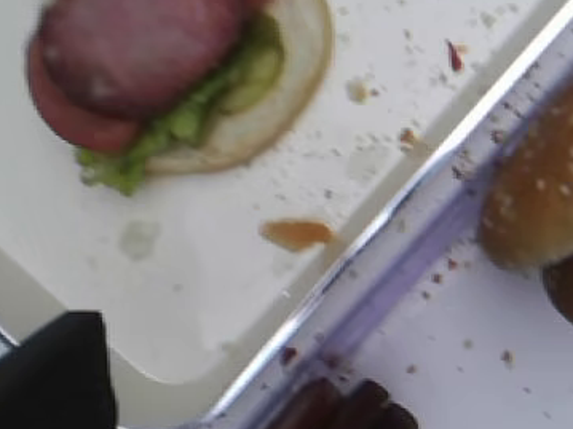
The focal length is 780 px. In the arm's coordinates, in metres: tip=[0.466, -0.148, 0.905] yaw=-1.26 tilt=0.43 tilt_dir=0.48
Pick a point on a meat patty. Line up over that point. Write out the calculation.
Meat patty: pixel (146, 15)
Going straight down, the gripper lands at: (406, 275)
Error right in the picture ~ -0.073 m
Error up in the picture ~ 0.077 m
Picture right, in the arm's axes = (cos(yaw), sin(yaw)) = (cos(-1.26), sin(-1.26)) = (0.306, -0.952)
Picture up, in the arm's axes = (-sin(yaw), cos(yaw)) = (0.952, 0.306)
Move = error right * picture right + error up * picture up = -0.073 * (0.306, -0.952) + 0.077 * (0.952, 0.306) = (0.051, 0.093) m
Goal = tip + move = (0.466, -0.148) + (0.051, 0.093) = (0.517, -0.055) m
Length of the move = sqrt(0.051**2 + 0.093**2) = 0.106 m
Already lined up (within 0.02 m)? 0.106 >= 0.02, so no
